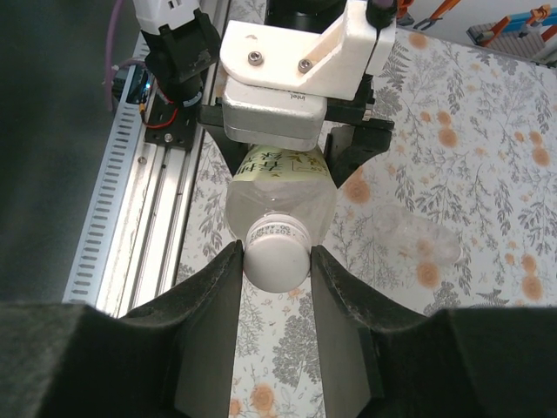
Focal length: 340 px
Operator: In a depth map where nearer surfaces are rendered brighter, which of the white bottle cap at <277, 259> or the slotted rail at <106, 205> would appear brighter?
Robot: The white bottle cap
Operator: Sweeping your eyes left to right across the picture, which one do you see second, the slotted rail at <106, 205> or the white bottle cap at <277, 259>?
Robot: The white bottle cap
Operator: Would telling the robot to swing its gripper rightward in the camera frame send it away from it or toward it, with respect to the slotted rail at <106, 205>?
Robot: Away from it
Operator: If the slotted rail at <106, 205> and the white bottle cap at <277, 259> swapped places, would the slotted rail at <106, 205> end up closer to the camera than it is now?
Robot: Yes
